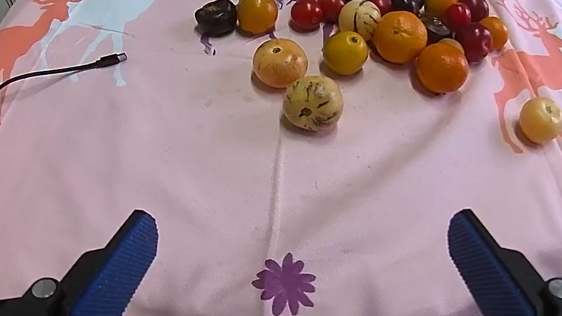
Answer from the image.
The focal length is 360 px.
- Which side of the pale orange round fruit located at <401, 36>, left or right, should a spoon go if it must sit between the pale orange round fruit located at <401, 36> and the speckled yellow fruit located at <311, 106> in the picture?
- left
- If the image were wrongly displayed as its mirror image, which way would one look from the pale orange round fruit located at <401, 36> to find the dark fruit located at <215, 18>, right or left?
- right
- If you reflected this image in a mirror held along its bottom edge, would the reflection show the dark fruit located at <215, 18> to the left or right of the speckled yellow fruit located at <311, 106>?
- left
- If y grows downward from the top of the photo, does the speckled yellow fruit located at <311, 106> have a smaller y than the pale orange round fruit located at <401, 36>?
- no
